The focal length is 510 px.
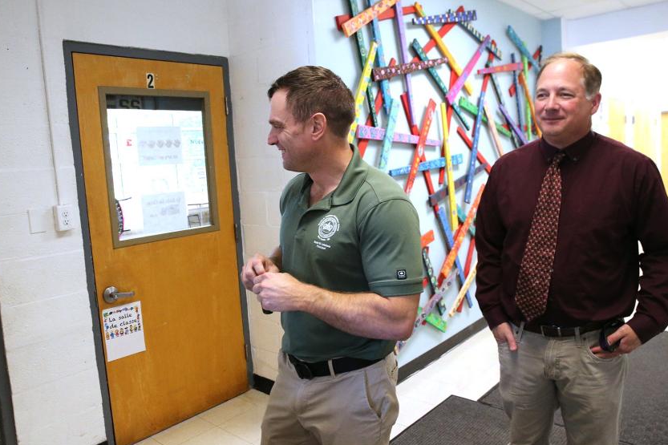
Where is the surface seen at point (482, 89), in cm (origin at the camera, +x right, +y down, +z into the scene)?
(117, -105, 404)

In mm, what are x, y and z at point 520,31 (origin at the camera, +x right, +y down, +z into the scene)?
(1676, -1720, 4633)

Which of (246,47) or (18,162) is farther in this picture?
(246,47)

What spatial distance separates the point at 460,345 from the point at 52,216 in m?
2.83

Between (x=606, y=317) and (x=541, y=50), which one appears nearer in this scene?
(x=606, y=317)

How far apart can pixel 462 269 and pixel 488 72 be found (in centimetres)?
158

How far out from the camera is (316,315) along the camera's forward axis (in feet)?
4.04

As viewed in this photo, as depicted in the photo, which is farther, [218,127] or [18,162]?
[218,127]

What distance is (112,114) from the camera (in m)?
2.46

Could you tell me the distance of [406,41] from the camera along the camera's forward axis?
3161 millimetres

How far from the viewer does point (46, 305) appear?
2.24 m

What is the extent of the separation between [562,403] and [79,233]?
208 centimetres

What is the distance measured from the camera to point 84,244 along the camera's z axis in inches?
92.8

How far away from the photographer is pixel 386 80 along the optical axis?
300cm

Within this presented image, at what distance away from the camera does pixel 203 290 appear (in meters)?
2.86

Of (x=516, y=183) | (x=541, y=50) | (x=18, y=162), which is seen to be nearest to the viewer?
(x=516, y=183)

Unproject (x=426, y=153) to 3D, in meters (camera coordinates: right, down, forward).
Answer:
(0.61, -0.46, 3.43)

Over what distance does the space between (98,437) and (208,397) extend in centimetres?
64

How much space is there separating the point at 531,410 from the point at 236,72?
88.1 inches

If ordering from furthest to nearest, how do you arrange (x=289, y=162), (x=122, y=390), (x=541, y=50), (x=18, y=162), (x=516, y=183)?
(x=541, y=50)
(x=122, y=390)
(x=18, y=162)
(x=516, y=183)
(x=289, y=162)

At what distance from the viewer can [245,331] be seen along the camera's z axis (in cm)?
310

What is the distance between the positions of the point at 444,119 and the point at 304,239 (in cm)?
244

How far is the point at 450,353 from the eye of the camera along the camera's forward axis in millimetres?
3643
